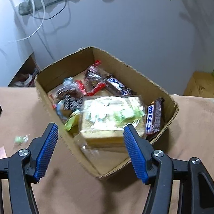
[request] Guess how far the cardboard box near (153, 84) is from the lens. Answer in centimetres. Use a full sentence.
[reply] The cardboard box near (153, 84) sits 22.9cm from the camera.
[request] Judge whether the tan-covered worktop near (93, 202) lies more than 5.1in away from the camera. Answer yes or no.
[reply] Yes
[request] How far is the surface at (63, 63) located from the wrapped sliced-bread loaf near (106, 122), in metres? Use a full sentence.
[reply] Taking depth into account, the surface at (63, 63) and the wrapped sliced-bread loaf near (106, 122) are 0.184m apart.
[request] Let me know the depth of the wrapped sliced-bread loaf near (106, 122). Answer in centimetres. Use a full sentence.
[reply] The distance between the lens and the wrapped sliced-bread loaf near (106, 122) is 22.1cm.
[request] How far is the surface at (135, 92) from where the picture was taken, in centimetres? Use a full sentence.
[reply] From the viewpoint of this photo, the surface at (135, 92) is 28.2cm away.
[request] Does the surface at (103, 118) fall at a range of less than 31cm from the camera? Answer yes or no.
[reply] Yes
